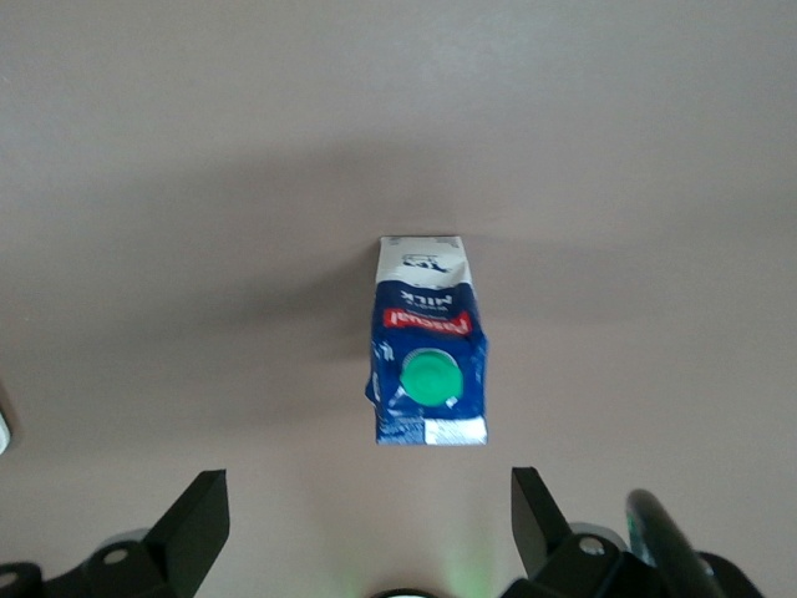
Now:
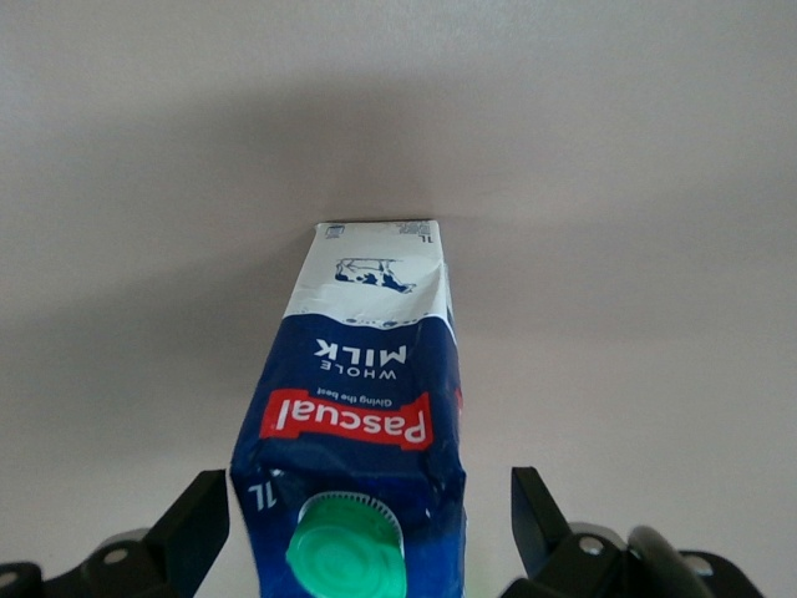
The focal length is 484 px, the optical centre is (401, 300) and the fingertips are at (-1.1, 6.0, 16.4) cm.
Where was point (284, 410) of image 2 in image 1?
[393, 316]
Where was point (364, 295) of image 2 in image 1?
[422, 273]
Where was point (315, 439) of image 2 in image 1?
[412, 328]
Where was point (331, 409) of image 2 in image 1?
[417, 318]
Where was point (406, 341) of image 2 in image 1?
[450, 293]
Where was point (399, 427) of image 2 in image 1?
[452, 327]
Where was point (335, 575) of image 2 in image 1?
[425, 386]
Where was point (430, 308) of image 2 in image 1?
[461, 279]
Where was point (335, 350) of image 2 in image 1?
[411, 296]
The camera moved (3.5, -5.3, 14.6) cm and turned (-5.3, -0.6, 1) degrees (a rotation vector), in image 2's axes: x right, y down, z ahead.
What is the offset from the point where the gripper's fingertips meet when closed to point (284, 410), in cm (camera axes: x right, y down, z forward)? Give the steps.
In image 1: (393, 316)
Lens distortion: small
Corrected for the turn = (393, 316) rotated by (5.3, 0.6, -1) degrees = (398, 271)
Disparity in y = 271 - 410 = -139 px
Pixels from centre = 271 - 300 = -29 px
Depth = (focal length * move down - pixels from centre * move ahead) / disparity = (484 * (-5.3) - (-29) * 14.6) / (-139) = (-2565.2 - (-423.4)) / (-139) = -2141.8 / (-139) = 15.4 cm
Right of the camera = (x - centre x) * depth / focal length = (284 - 401) * 15.4 / 484 = -3.7 cm
Down from the camera = (y - centre y) * depth / focal length = (410 - 300) * 15.4 / 484 = 3.5 cm
Offset = (right, down, depth) - fingertips = (-3.7, 3.5, 15.4) - (-1.1, 6.0, 16.4) = (-2.6, -2.5, -1.0) cm
Would closing now pinch that exact spot? no
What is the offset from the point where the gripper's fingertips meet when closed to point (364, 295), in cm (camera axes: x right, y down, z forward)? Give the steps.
In image 1: (422, 273)
Lens distortion: small
Corrected for the turn = (422, 273) rotated by (5.3, 0.6, -1) degrees = (426, 227)
Disparity in y = 227 - 295 = -68 px
Pixels from centre = 227 - 300 = -73 px
Depth = (focal length * move down - pixels from centre * move ahead) / disparity = (484 * (-5.3) - (-73) * 14.6) / (-68) = (-2565.2 - (-1065.8)) / (-68) = -1499.4 / (-68) = 22.1 cm
Right of the camera = (x - centre x) * depth / focal length = (364 - 401) * 22.1 / 484 = -1.7 cm
Down from the camera = (y - centre y) * depth / focal length = (295 - 300) * 22.1 / 484 = -0.2 cm
Offset = (right, down, depth) - fingertips = (-1.7, -0.2, 22.1) - (-1.1, 6.0, 16.4) = (-0.6, -6.2, 5.7) cm
Would closing now pinch that exact spot? no
